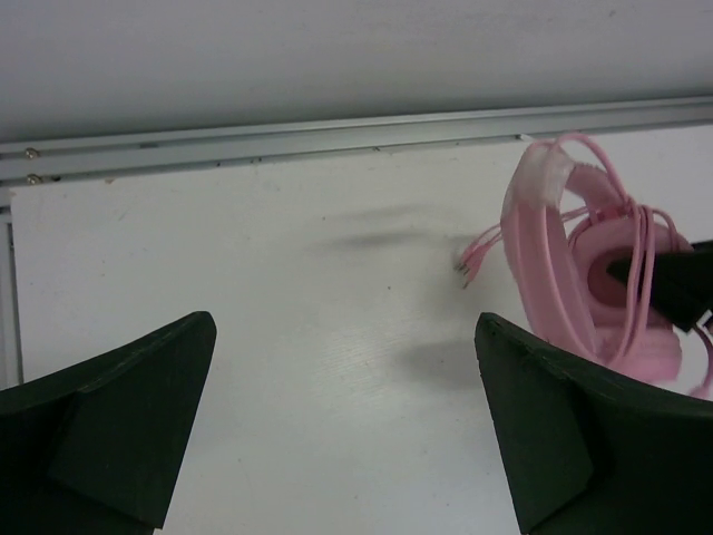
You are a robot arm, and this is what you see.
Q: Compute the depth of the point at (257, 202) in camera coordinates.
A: Roughly 49.1 cm.
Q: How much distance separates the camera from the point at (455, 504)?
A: Roughly 46.6 cm.
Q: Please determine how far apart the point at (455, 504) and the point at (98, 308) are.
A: Roughly 42.4 cm.
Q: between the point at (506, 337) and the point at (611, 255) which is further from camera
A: The point at (611, 255).
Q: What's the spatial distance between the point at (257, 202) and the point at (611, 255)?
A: Roughly 35.5 cm.
